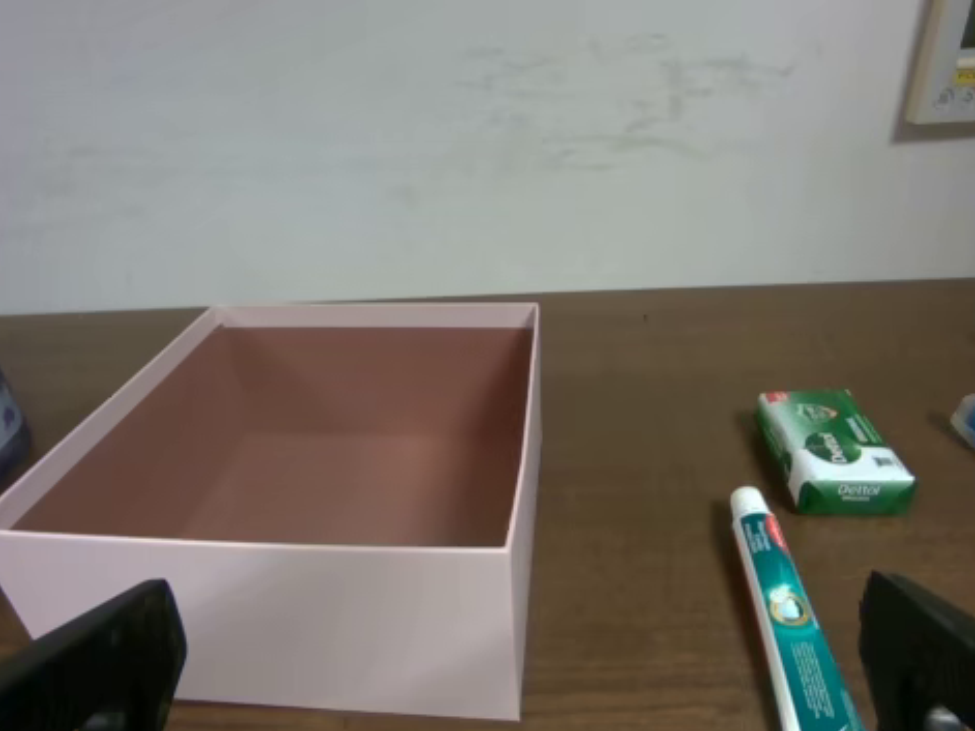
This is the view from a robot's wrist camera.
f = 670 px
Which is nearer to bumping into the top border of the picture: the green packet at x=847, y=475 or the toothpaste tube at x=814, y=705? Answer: the green packet
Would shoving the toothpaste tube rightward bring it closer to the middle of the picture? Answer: no
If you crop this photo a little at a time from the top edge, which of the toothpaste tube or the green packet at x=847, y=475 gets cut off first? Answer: the green packet
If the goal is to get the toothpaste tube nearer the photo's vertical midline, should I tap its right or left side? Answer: right
